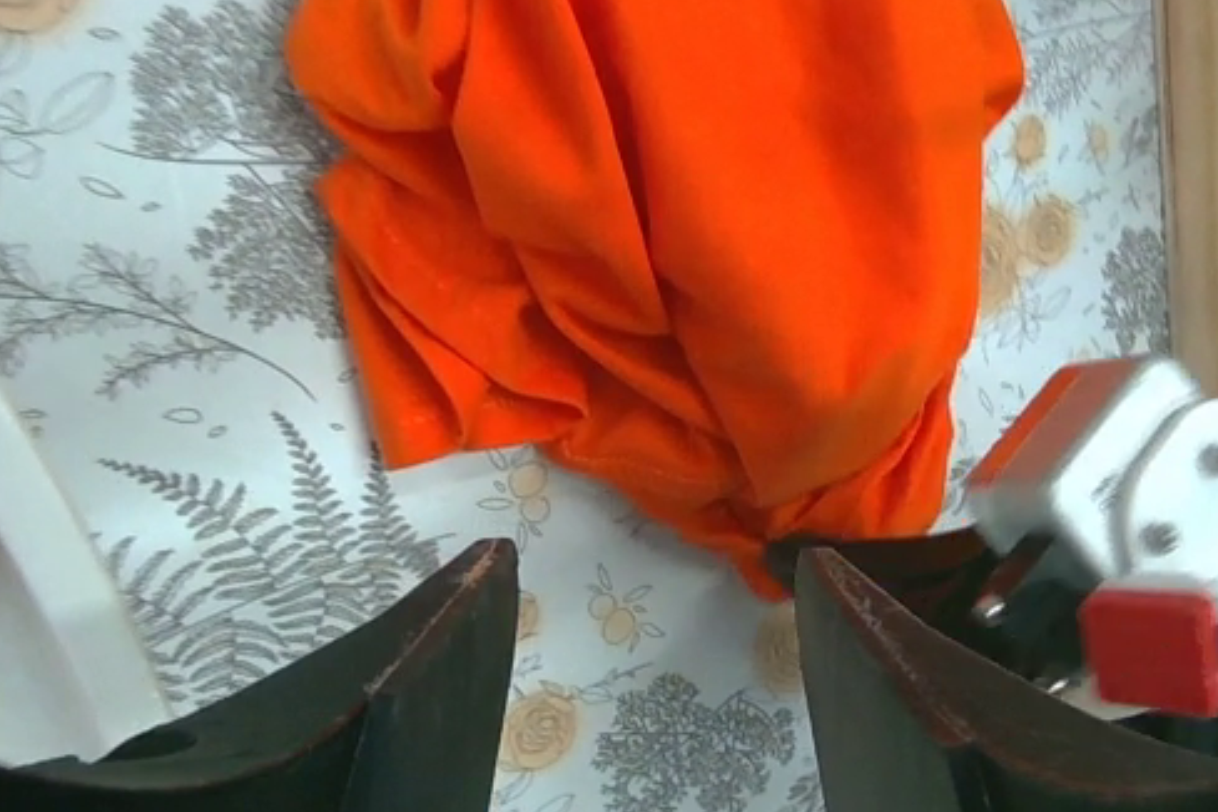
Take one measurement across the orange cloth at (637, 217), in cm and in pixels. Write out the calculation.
Real size ~ 17.6 cm
Endpoints: (332, 217), (980, 217)
Size in the image = 980 - 332 = 648 px
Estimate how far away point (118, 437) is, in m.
0.248
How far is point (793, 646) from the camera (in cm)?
36.8
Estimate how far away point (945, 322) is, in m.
0.277
